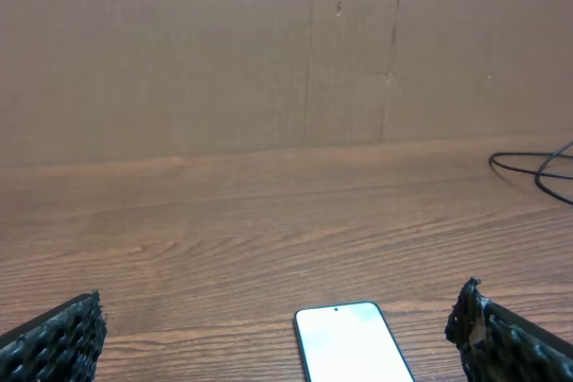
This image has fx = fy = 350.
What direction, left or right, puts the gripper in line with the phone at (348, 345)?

Right

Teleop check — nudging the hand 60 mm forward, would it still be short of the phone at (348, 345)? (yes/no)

Yes

